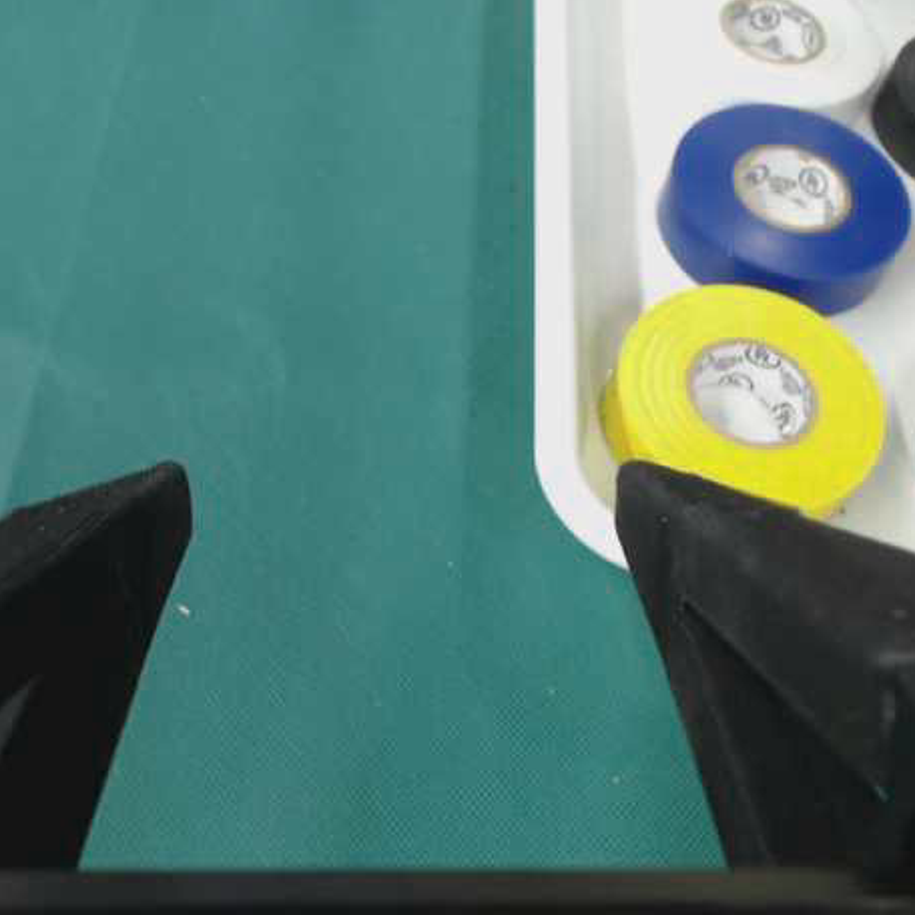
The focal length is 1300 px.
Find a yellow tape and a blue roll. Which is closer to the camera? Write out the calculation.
Yellow tape: at (825, 422), depth ≈ 34.9 cm
Blue roll: at (781, 201), depth ≈ 42.1 cm
Depths: 34.9 < 42.1
Answer: yellow tape
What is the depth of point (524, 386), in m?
0.371
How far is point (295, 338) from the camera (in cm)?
37.1
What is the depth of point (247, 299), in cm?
37.7
